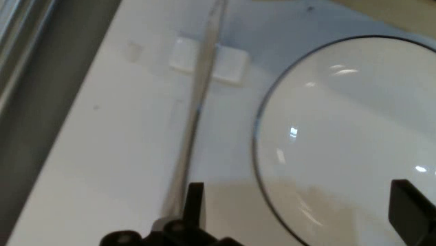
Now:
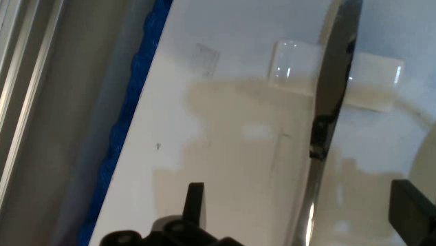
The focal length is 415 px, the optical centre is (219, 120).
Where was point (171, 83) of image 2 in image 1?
[109, 65]
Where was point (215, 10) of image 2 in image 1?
[143, 20]
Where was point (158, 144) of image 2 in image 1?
[97, 106]
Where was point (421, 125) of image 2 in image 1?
[258, 94]
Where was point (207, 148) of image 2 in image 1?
[127, 109]
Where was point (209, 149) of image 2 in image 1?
[129, 110]
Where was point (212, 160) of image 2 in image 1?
[130, 117]
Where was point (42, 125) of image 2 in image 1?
[16, 118]
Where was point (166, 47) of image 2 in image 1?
[108, 41]
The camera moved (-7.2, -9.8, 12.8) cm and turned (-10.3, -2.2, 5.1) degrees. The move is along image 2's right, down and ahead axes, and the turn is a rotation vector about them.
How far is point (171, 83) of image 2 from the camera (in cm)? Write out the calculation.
Same point in image 1: (109, 65)
Lens distortion: small
Without the rotation = (109, 65) rotated by (10.3, 2.2, -5.1) degrees = (114, -3)
Disparity in y = -3 - 83 = -86 px
Pixels from centre = -3 - 120 = -123 px
Depth = (focal length * move down - pixels from centre * move ahead) / disparity = (415 * (-9.8) - (-123) * 12.8) / (-86) = (-4067 - (-1574.4)) / (-86) = -2492.6 / (-86) = 29.0 cm
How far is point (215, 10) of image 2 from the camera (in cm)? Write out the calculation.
Same point in image 1: (143, 20)
Lens distortion: small
Without the rotation = (143, 20) rotated by (10.3, 2.2, -5.1) degrees = (143, -55)
Disparity in x = 143 - 215 = -72 px
Pixels from centre = 143 - 219 = -76 px
Depth = (focal length * move right - pixels from centre * move ahead) / disparity = (415 * (-7.2) - (-76) * 12.8) / (-72) = (-2988 - (-972.8)) / (-72) = -2015.2 / (-72) = 28.0 cm
